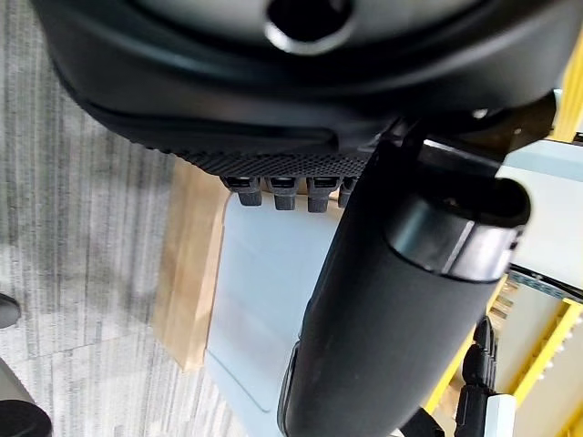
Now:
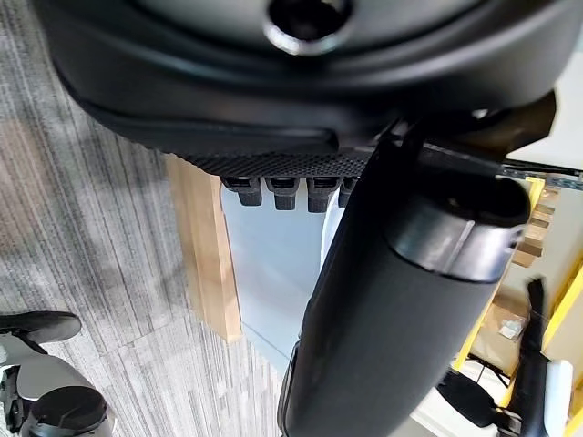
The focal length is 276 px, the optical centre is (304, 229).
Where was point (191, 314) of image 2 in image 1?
[148, 332]
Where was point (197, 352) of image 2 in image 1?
[140, 379]
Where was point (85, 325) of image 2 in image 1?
[24, 316]
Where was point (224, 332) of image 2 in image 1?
[183, 358]
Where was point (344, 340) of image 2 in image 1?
on the gripper
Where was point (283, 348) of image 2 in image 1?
[251, 387]
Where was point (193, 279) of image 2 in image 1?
[164, 291]
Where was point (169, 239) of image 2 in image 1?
[152, 242]
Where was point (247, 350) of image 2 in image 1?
[195, 389]
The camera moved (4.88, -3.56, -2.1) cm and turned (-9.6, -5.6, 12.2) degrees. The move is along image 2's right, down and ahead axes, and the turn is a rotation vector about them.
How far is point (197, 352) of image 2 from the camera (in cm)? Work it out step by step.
Same point in image 1: (140, 379)
Lens distortion: small
Without the rotation = (140, 379) rotated by (9.6, 5.6, -12.2) degrees = (211, 343)
Parallax in x = 211 − 197 = 14 px
Pixels from centre = 211 − 304 = -93 px
Depth = (focal length × move right − pixels from centre × move ahead) / parallax = (276 × 4.88 − (-93) × (-2.1)) / 14 = (1346.88 − 195.3) / 14 = 1151.58 / 14 = 82.3 cm
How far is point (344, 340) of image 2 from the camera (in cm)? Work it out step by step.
Same point in image 1: it moves with the camera, so can't triangulate
Depth by eye ≈ 6.4 cm
